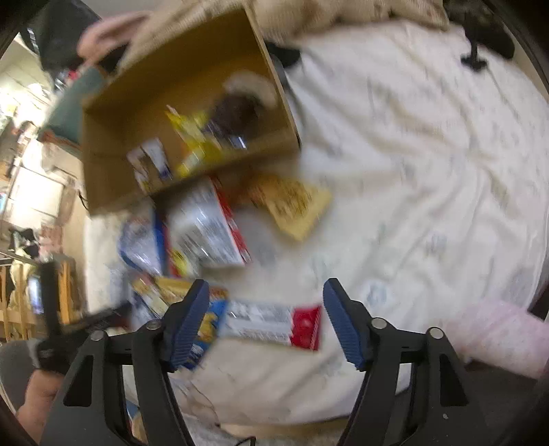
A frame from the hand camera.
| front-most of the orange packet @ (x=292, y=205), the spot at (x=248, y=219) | orange packet @ (x=292, y=205) |
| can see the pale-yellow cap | no |
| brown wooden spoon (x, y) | brown wooden spoon not found |
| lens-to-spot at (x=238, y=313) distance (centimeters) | 20.3 |
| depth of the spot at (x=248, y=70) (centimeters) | 23.3 |
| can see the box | yes |
